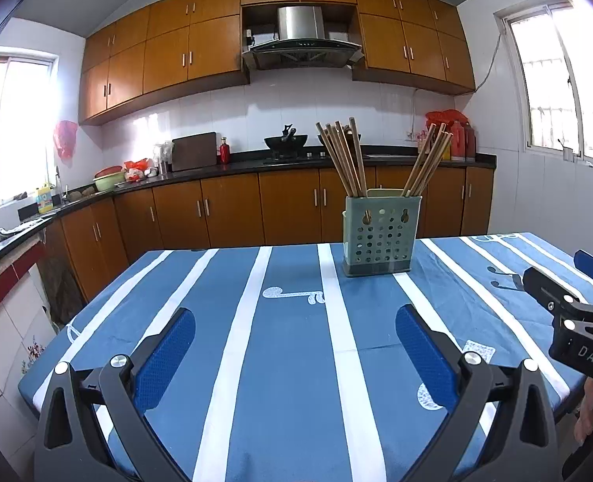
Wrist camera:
distance between the blue striped tablecloth at (x=288, y=360) and the pale green perforated utensil holder at (x=380, y=237) ... 256 millimeters
the pale green perforated utensil holder at (x=380, y=237) range from camera ... 401 millimeters
the blue striped tablecloth at (x=288, y=360) z distance from camera ... 255 millimeters
the point at (x=217, y=233) vs the point at (x=344, y=354) depth delta ... 1325 millimeters
depth at the point at (x=196, y=70) ... 1341 millimeters
